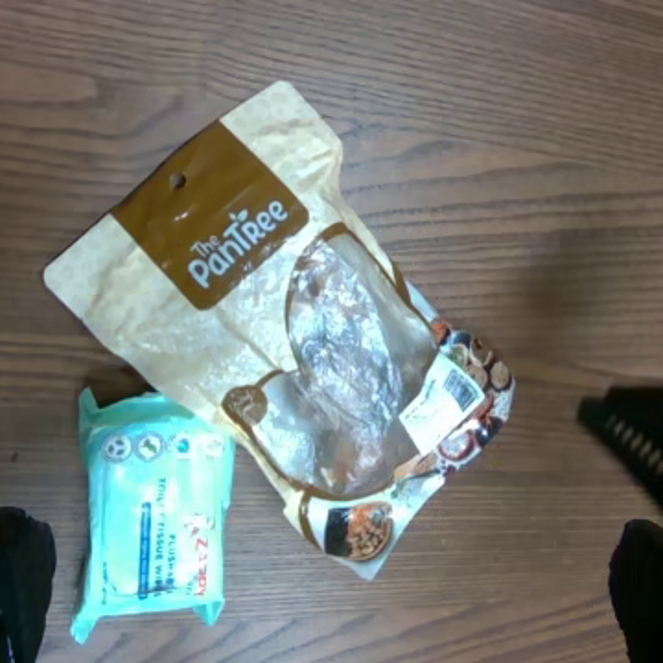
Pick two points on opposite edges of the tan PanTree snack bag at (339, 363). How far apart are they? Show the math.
Physical span: about 21.1 cm
Edge pixels: (156, 172), (445, 473)
Span in the image = sqrt((445 - 156)^2 + (473 - 172)^2) = 417 px
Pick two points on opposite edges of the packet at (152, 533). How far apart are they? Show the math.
Physical span: about 11.0 cm
Edge pixels: (149, 613), (158, 394)
Span in the image = sqrt((158 - 149)^2 + (613 - 394)^2) = 219 px
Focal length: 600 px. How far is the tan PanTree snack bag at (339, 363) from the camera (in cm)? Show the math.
Distance = focal length * physical span / span in the image = 600 * 21.1 / 417 = 30.4 cm
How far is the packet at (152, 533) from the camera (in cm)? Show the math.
Distance = focal length * physical span / span in the image = 600 * 11.0 / 219 = 30.1 cm
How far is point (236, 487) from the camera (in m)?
0.328
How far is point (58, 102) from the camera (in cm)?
27.6
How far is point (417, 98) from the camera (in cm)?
32.4
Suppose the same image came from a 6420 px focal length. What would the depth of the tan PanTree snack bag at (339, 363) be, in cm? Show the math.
Distance = focal length * physical span / span in the image = 6420 * 21.1 / 417 = 324.8 cm
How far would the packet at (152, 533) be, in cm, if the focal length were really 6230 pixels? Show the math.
Distance = focal length * physical span / span in the image = 6230 * 11.0 / 219 = 312.9 cm
